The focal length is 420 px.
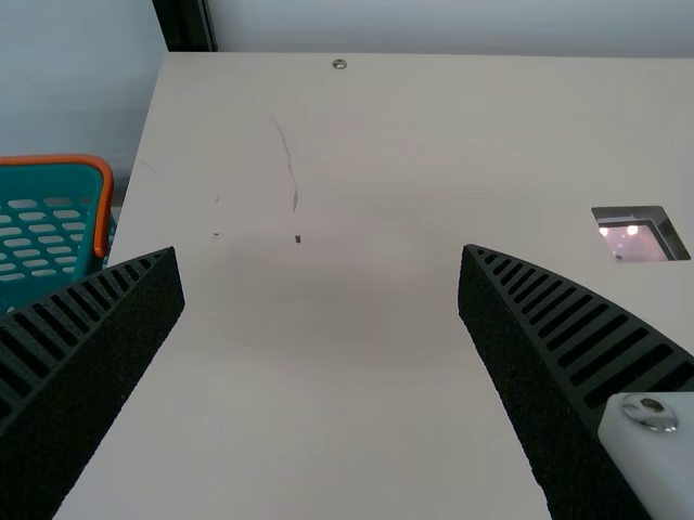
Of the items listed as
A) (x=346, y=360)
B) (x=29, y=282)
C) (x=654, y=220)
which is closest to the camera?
(x=346, y=360)

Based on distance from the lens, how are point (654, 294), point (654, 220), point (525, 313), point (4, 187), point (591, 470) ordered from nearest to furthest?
point (591, 470) → point (525, 313) → point (654, 294) → point (654, 220) → point (4, 187)

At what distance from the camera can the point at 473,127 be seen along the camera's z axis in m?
0.375

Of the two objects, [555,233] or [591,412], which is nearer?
[591,412]

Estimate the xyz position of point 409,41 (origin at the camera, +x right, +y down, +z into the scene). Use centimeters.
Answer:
(6.9, -23.3, 46.3)

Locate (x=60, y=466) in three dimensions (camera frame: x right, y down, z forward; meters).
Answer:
(-0.052, 0.039, 0.076)

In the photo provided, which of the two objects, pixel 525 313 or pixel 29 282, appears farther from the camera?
pixel 29 282

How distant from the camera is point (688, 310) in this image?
29.0 centimetres

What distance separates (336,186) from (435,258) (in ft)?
0.309

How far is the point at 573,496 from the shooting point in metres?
0.070

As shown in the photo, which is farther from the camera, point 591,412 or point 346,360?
point 346,360

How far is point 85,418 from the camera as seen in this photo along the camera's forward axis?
0.084 metres

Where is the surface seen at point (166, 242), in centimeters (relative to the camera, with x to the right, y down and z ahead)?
(-12.6, -0.8, 29.5)

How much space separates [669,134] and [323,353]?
1.232 ft

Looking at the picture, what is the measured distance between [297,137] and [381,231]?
11.5cm

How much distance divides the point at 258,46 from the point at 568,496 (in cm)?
48.5

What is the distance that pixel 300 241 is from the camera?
301 mm

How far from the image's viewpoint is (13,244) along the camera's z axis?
0.456 m

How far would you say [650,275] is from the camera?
304 millimetres

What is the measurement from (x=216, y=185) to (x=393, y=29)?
0.895 feet

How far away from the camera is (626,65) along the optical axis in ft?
1.438

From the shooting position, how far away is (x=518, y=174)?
347 millimetres

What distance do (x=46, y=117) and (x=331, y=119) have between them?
391 mm
